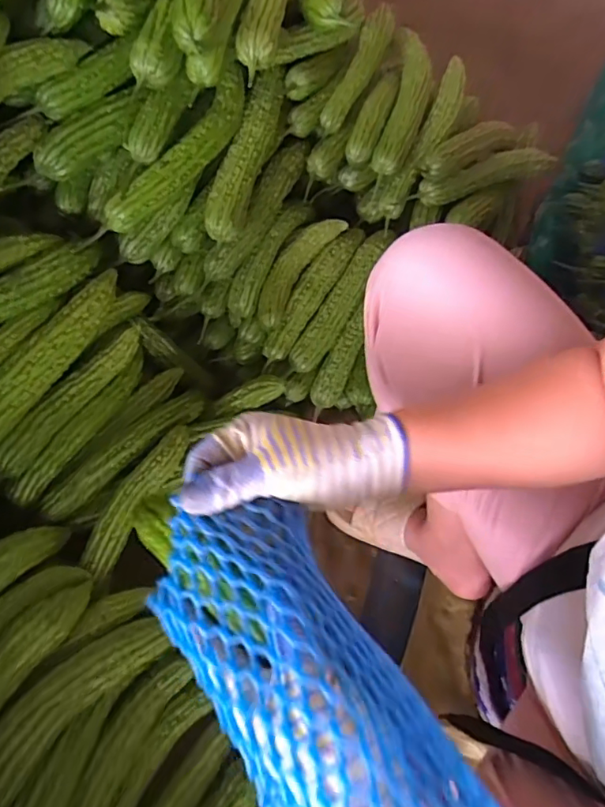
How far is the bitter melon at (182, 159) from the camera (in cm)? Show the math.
Endpoints: (243, 77), (109, 230)
True span ≈ 24.8 cm
Span in pixels = √((243 - 109)² + (230 - 77)²) = 203 px
Focal length ≈ 540 px
Distance from the camera = focal length × true span / span in pixels = 540 × 24.8 / 203 = 66.0 cm
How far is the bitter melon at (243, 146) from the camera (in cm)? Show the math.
Endpoints: (278, 66), (214, 240)
True span ≈ 23.9 cm
Span in pixels = √((278 - 214)² + (240 - 66)²) = 185 px
Distance from the camera = focal length × true span / span in pixels = 540 × 23.9 / 185 = 69.8 cm
